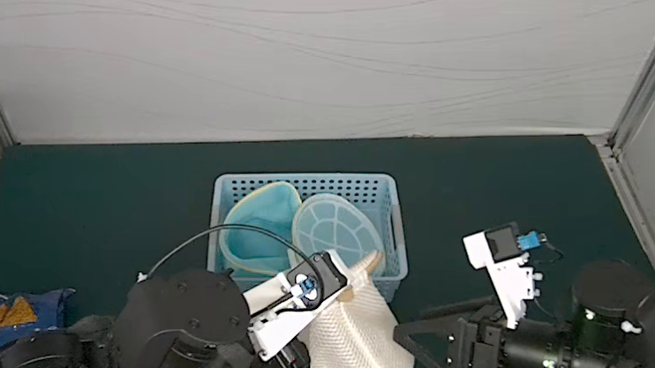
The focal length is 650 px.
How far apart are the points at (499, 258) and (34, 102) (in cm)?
92.2
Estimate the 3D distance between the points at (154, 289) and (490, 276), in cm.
33.4
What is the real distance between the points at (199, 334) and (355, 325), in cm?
26.0
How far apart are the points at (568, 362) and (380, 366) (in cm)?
16.6
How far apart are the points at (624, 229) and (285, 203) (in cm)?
59.2
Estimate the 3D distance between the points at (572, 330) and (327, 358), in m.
0.215
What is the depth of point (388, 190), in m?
1.064
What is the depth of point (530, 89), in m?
1.185
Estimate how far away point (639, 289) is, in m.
0.503
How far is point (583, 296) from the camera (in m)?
0.509
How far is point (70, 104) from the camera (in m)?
1.202
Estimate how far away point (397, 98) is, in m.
1.210
